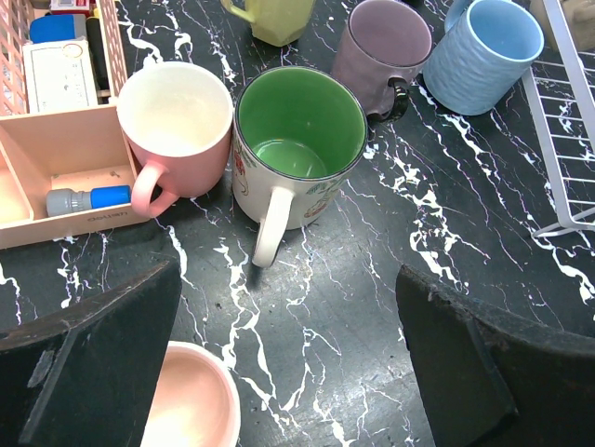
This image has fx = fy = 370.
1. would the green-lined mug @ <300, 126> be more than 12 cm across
no
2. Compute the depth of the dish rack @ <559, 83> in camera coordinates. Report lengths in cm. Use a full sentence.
From the viewpoint of this photo, the dish rack @ <559, 83> is 49.3 cm away.
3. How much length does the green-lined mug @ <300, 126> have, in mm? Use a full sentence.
Based on the photo, the length of the green-lined mug @ <300, 126> is estimated at 138 mm.
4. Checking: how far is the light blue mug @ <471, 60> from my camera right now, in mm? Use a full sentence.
The distance from the camera to the light blue mug @ <471, 60> is 384 mm.
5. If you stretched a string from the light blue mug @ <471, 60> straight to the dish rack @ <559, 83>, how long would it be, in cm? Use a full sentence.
The real-world distance between the light blue mug @ <471, 60> and the dish rack @ <559, 83> is approximately 20.7 cm.
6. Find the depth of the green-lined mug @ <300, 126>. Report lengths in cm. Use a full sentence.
The camera sees the green-lined mug @ <300, 126> at a depth of 35.2 cm.
